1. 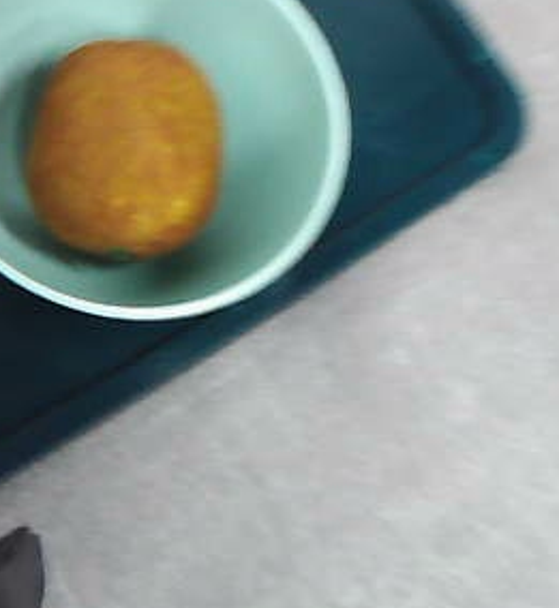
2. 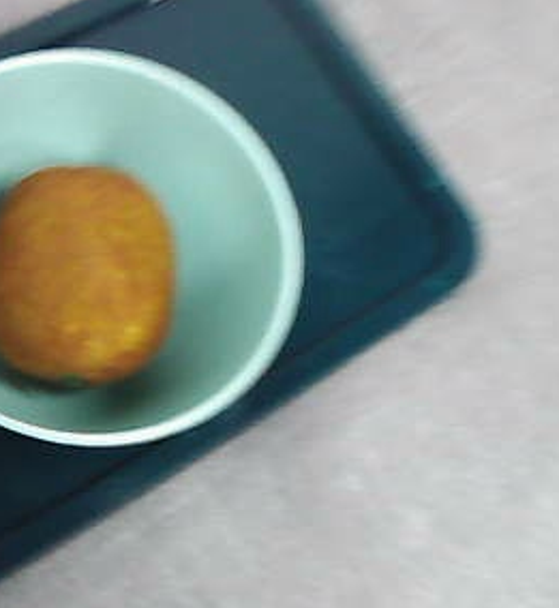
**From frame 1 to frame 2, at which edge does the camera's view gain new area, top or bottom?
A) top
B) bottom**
A)

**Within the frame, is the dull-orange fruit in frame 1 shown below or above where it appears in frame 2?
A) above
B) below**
A)

